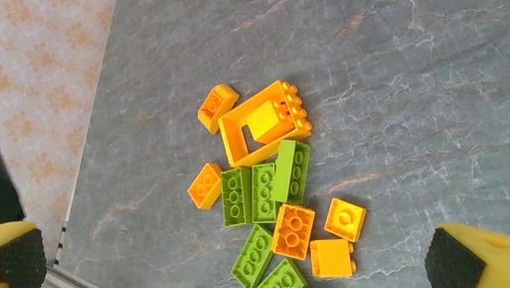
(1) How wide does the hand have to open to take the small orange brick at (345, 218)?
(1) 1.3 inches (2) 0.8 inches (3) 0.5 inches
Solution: (1)
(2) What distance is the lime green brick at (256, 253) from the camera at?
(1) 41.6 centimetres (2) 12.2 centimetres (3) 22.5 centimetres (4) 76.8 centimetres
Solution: (1)
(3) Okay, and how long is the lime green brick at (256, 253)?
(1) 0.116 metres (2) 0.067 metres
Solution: (2)
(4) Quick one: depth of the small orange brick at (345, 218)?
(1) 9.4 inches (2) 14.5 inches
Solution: (2)
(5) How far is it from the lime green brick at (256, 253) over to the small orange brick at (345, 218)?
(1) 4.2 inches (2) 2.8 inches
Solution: (1)
